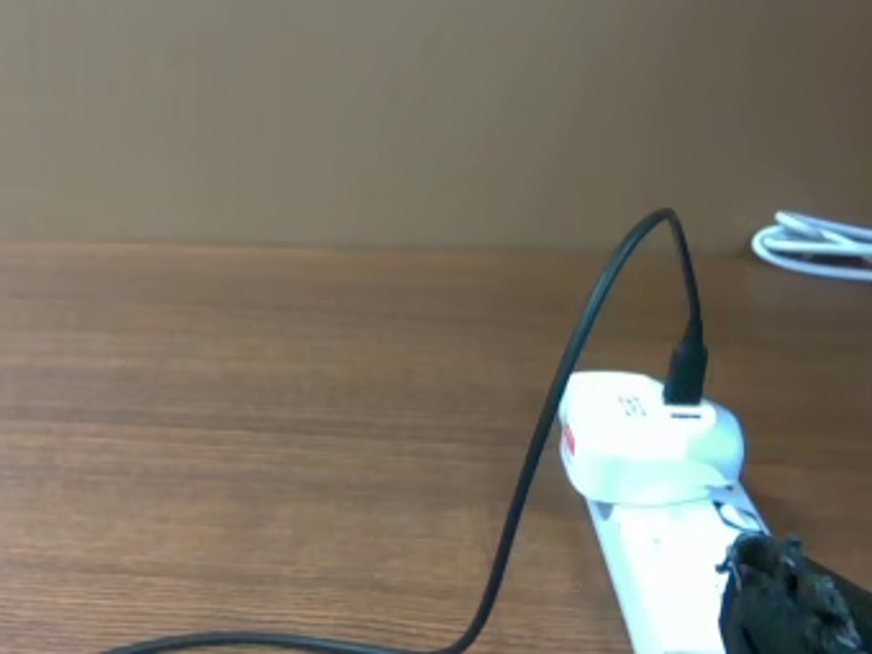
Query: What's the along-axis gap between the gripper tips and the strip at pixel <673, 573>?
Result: Approximately 16.7 cm
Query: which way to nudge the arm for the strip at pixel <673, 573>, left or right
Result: Right
